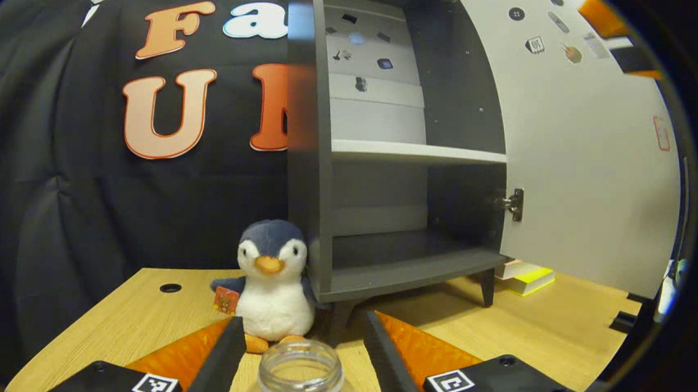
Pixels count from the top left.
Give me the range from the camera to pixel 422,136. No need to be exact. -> ~68 centimeters
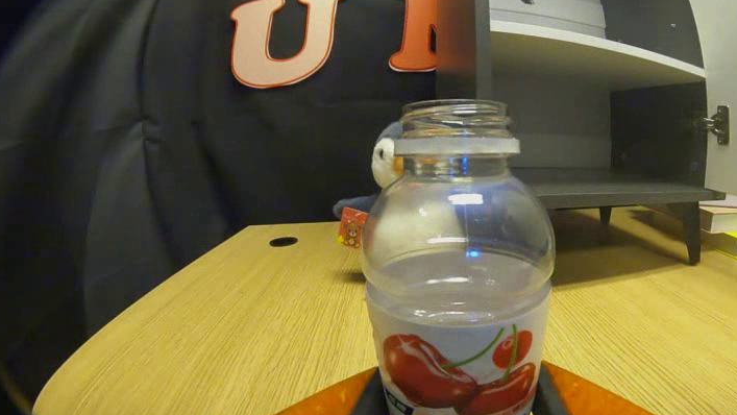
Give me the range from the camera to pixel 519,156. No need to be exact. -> ~53 centimeters
